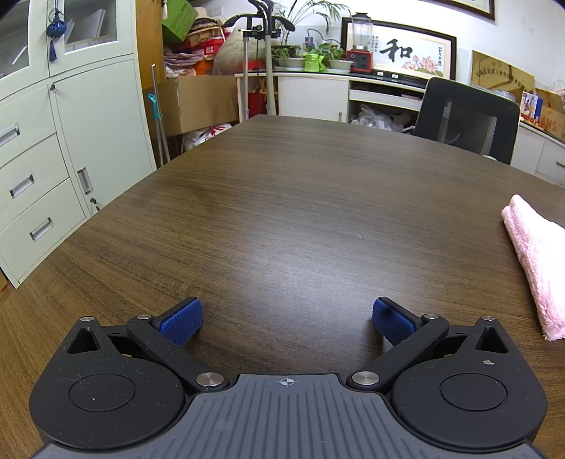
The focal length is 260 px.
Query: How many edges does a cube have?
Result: Twelve edges.
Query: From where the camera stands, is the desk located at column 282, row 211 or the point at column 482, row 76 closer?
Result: the desk located at column 282, row 211
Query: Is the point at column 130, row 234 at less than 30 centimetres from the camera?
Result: yes
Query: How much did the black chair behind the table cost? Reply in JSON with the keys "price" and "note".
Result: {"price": null, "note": "The photo doesn't show what the chair cost."}
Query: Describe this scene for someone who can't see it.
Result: A large dark brown wooden table fills most of the view, with the black gripper's two blue-tipped fingers at the near edge and a pink cloth at the right. Behind the table are a black chair, potted plants, a framed picture with calligraphy and flowers, and some cardboard boxes. A pale cabinet with drawers and doors stands on the left.
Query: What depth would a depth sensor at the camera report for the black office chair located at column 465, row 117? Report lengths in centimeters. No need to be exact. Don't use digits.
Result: eighty-three centimetres
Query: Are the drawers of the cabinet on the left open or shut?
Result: They are shut.
